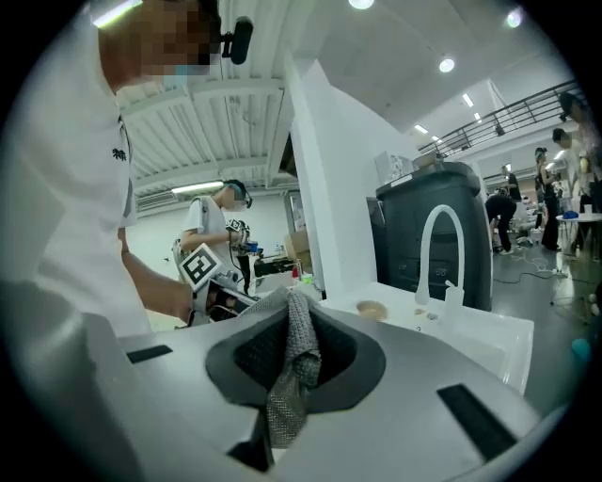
Q1. How far into the scene is pixel 231,124, counting from the camera?
A1. 1.65 metres

Q2. If I'm looking through this camera, how far away is pixel 339,184?
A2. 0.69 metres

Q3. Does pixel 292,207 appear deeper in the image than pixel 204,290? (Y/N)
A3. Y

Q4. I need to know if pixel 371,185 is closer than 0.94 metres to the camera. (Y/N)
A4. N

